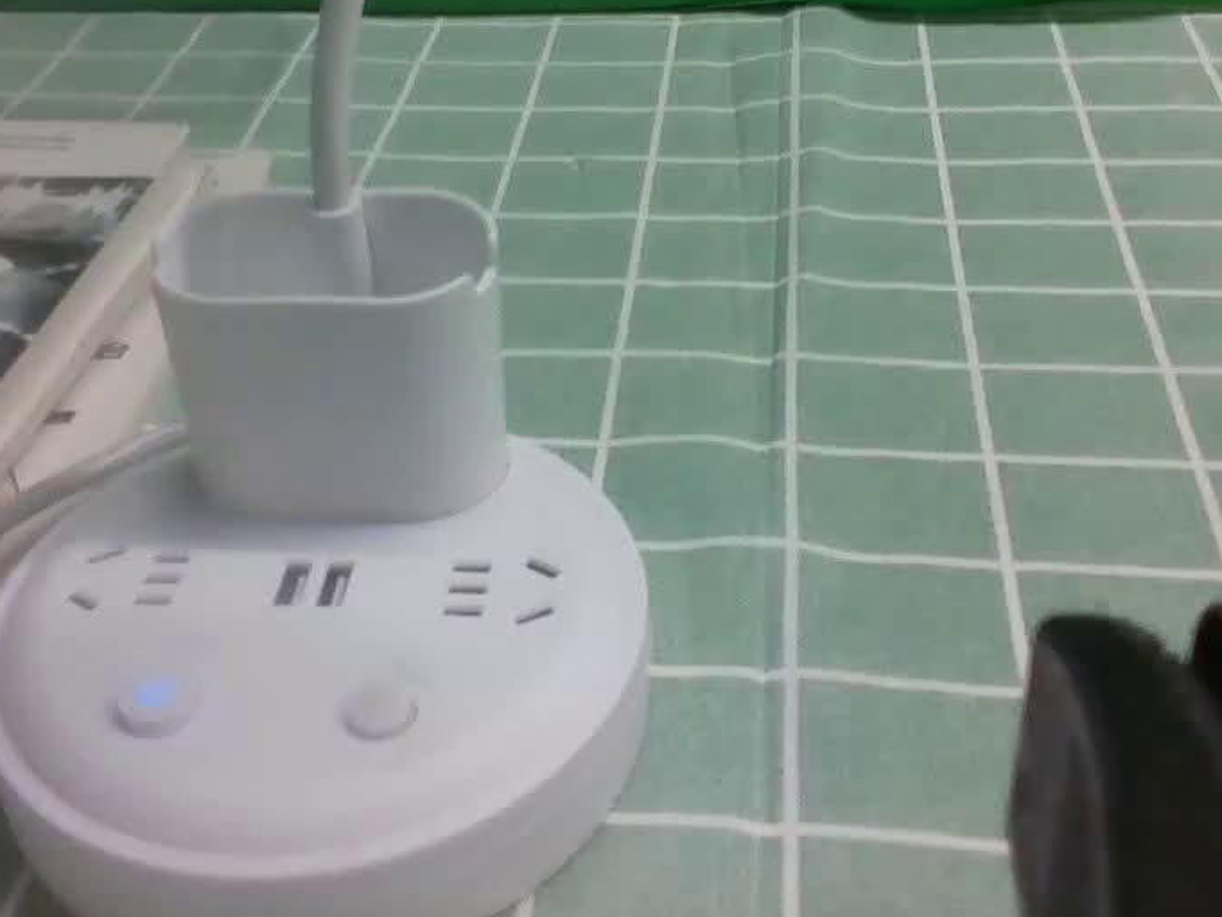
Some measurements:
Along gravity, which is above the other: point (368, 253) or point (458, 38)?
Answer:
point (368, 253)
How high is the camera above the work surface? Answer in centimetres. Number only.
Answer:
25
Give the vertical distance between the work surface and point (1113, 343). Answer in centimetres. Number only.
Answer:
0
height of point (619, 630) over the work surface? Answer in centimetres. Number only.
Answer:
3
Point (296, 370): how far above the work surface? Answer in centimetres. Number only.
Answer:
7
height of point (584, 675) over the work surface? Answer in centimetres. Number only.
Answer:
3
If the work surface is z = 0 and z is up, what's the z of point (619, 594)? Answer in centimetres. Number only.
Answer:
3
